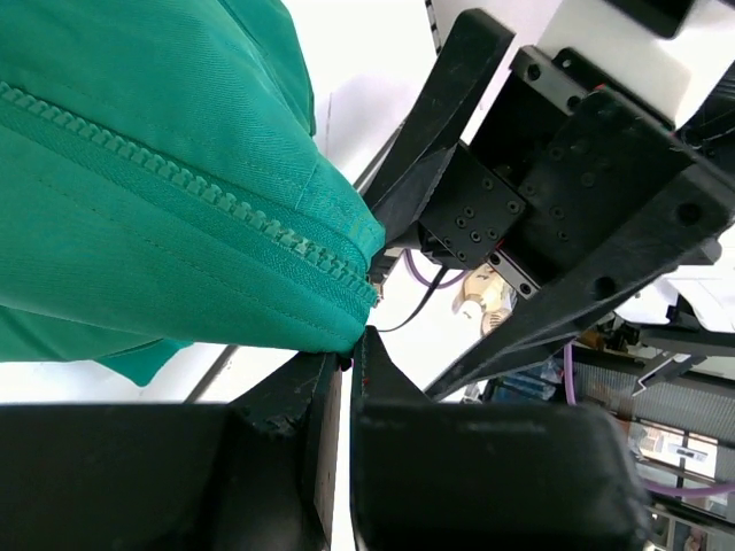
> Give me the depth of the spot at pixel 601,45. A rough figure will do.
About 16 cm.
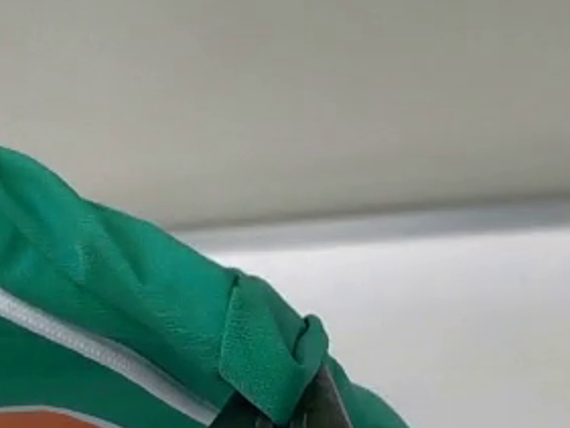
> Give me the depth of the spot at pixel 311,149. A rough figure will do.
About 78 cm.
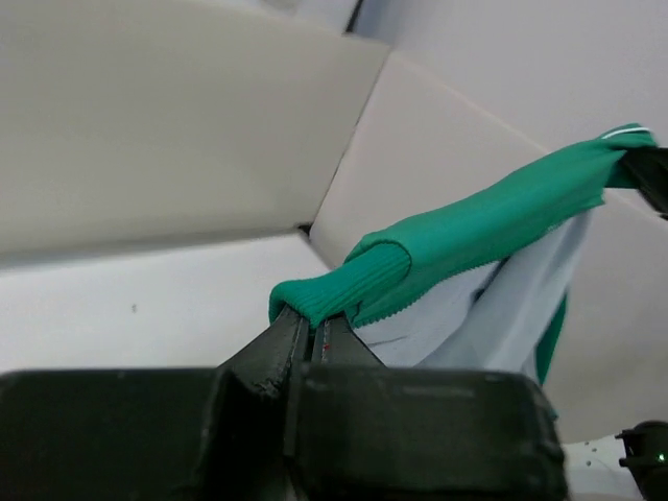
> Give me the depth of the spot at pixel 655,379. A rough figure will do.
About 70 cm.
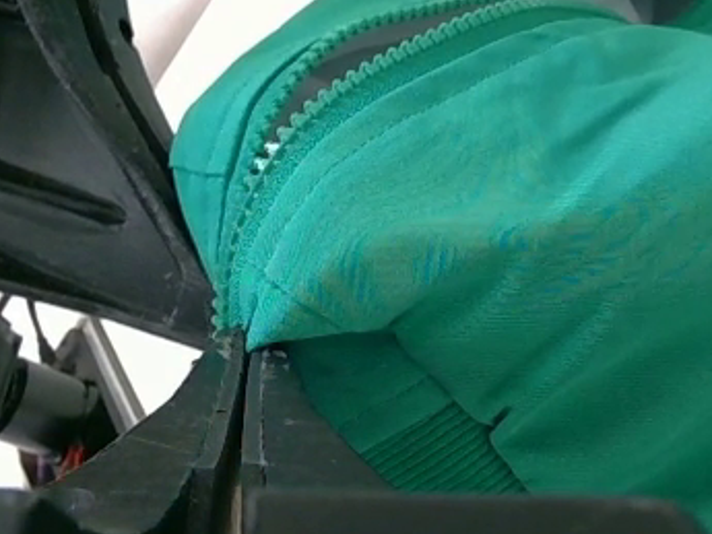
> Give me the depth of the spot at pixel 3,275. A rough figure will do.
About 18 cm.
